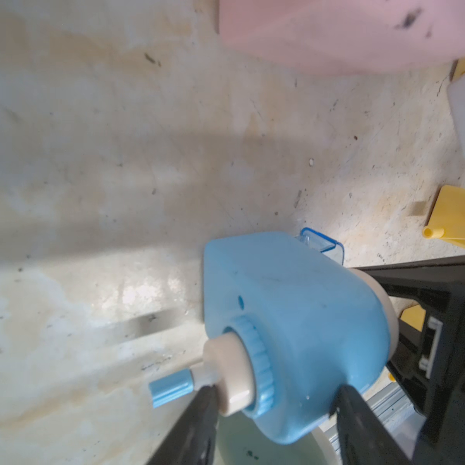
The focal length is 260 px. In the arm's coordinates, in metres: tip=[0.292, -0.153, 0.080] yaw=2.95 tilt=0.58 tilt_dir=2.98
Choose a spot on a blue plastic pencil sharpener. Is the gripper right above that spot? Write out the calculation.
Blue plastic pencil sharpener: pixel (290, 322)
Going straight down, the gripper lands at: (265, 387)
Gap right in the picture ~ 0.011 m
Gap up in the picture ~ 0.022 m
Picture right, in the arm's axes = (cos(yaw), sin(yaw)) = (cos(2.95), sin(2.95)) = (-0.982, 0.190)
Picture up, in the arm's axes = (-sin(yaw), cos(yaw)) = (-0.190, -0.982)
Move = gap right * picture right + gap up * picture up = 0.011 * (-0.982, 0.190) + 0.022 * (-0.190, -0.982) = (-0.015, -0.020) m
Goal = tip + move = (0.292, -0.153) + (-0.015, -0.020) = (0.277, -0.173) m
Distance to move = sqrt((-0.015)**2 + (-0.020)**2) = 0.025 m
Lined up (within 0.02 m)? 0.025 >= 0.02, so no
